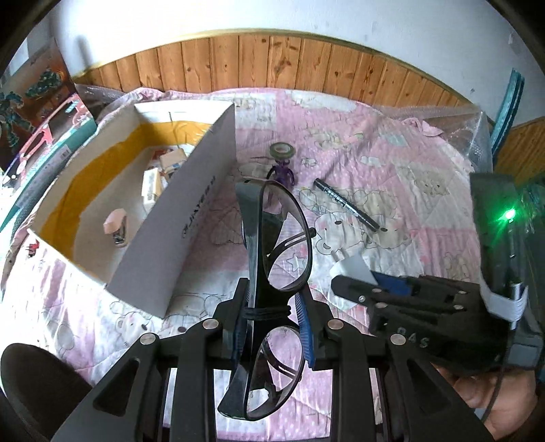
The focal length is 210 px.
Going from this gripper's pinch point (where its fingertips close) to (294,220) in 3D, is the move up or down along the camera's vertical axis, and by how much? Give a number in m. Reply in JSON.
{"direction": "up", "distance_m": 0.041}

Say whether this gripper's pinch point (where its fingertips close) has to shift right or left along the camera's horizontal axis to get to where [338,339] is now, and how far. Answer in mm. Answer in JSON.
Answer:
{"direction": "right", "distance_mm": 26}

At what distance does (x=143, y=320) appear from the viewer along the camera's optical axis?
21.5cm

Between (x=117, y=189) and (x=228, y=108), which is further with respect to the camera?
(x=117, y=189)

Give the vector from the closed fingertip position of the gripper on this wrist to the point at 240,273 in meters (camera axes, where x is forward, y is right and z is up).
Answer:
(0.133, -0.041, -0.021)

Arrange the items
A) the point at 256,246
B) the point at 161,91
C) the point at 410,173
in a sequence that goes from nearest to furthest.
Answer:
1. the point at 256,246
2. the point at 410,173
3. the point at 161,91

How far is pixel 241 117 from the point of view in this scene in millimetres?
483

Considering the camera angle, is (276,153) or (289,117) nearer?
(276,153)

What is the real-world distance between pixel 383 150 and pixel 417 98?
373mm

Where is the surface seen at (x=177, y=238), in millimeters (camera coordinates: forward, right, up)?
(224, -110, -9)

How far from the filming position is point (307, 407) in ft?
0.56

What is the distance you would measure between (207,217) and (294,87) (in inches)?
21.36

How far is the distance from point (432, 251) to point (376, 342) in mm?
340

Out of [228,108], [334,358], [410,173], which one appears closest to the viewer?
[334,358]

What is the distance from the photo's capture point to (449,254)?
297mm

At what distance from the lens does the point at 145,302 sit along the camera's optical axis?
0.584ft

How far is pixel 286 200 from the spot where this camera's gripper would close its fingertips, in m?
0.05

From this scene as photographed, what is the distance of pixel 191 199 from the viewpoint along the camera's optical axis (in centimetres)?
23.8

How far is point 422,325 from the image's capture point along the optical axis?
0.261 feet

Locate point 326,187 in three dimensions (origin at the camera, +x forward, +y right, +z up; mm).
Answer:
(342, 92, 73)

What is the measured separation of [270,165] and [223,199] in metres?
0.12

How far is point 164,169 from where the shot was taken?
297 millimetres

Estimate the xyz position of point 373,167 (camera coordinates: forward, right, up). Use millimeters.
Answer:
(407, 223, 139)

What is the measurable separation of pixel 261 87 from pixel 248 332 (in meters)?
0.70

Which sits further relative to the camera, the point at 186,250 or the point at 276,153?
the point at 276,153

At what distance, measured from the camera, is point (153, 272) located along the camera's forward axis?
18.5 cm

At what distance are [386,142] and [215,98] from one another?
1.728ft
